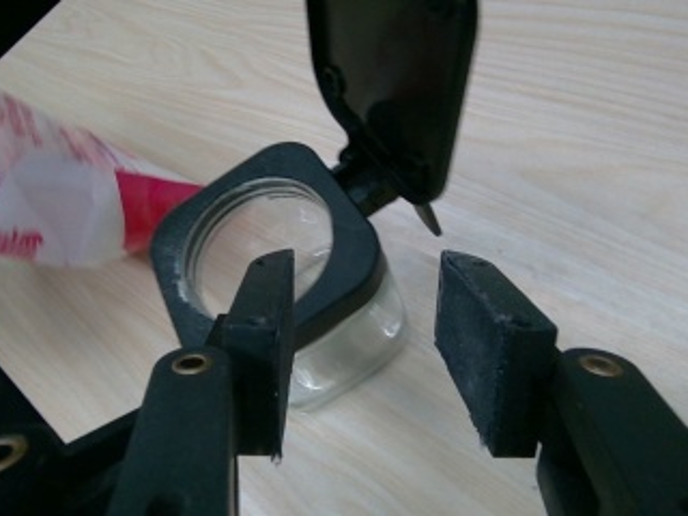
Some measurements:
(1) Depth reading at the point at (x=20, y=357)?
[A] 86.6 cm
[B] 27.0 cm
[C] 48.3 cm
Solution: B
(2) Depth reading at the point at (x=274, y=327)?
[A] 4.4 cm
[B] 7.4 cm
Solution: B
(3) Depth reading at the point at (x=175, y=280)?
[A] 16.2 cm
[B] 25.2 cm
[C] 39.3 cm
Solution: A
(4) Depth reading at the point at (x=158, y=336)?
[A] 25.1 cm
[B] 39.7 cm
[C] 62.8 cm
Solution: A
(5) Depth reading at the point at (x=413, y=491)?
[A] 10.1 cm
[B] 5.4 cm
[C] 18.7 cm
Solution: C
